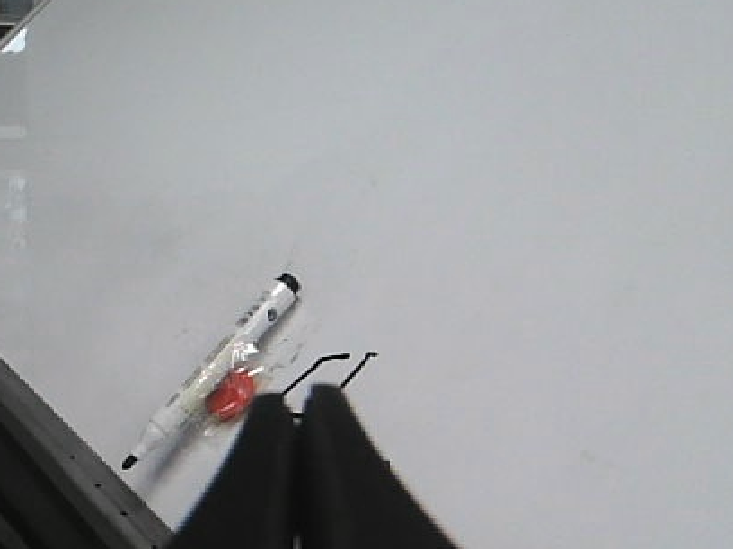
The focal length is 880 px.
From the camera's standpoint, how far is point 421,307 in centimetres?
44.0

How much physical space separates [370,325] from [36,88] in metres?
0.56

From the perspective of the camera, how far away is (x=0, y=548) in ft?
2.06

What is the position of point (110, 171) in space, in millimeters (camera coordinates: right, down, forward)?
(-201, -81, 676)

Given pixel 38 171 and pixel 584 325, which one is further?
pixel 38 171

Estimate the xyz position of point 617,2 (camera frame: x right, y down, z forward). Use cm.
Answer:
(13.9, -15.2, 49.6)

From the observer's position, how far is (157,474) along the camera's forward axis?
0.46m

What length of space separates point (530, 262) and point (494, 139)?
9.2 centimetres

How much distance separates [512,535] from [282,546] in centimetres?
28.9

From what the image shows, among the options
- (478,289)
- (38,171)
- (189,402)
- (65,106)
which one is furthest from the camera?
(65,106)

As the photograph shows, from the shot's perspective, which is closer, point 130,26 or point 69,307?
point 69,307

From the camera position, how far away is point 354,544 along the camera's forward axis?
7.8cm

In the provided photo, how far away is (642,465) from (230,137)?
38.0 centimetres

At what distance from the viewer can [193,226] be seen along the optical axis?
0.58 metres

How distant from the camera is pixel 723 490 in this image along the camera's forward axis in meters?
0.32

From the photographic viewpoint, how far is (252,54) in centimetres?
66.9

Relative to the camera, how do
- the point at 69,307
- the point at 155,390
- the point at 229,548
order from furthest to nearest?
the point at 69,307
the point at 155,390
the point at 229,548

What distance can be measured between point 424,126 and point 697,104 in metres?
0.15

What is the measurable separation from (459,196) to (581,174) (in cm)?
6.5

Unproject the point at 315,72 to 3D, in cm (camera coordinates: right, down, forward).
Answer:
(-3.6, -14.3, 61.3)

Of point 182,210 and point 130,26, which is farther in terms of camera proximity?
point 130,26

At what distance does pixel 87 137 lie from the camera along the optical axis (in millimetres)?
731

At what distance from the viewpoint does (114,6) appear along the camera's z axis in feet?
2.87
